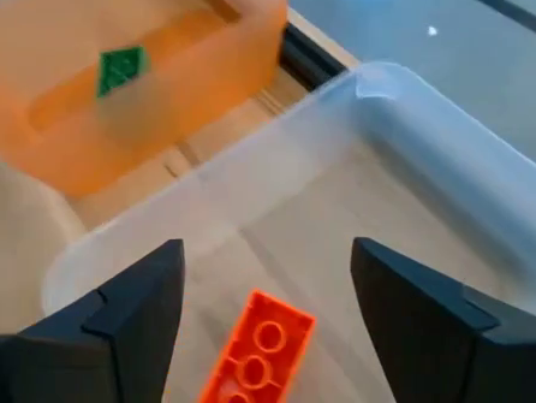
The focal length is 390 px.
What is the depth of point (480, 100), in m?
1.18
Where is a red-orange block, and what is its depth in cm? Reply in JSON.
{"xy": [252, 349], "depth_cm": 17.1}
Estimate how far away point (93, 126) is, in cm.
20.7
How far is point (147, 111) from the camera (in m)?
0.22
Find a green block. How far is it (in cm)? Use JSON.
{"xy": [120, 69], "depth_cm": 26.7}
